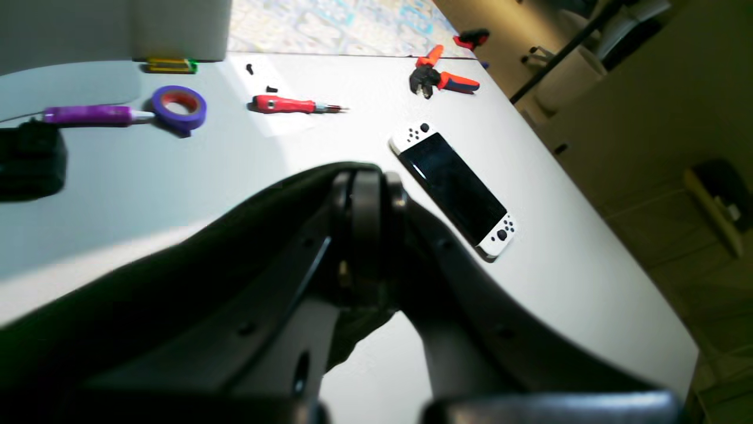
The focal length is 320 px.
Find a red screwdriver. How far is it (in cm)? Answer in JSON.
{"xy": [289, 105], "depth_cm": 41.7}
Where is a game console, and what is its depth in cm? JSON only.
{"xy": [453, 188], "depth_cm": 49.3}
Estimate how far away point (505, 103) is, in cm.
79.3
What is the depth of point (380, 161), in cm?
46.5
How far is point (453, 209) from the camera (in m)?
0.473
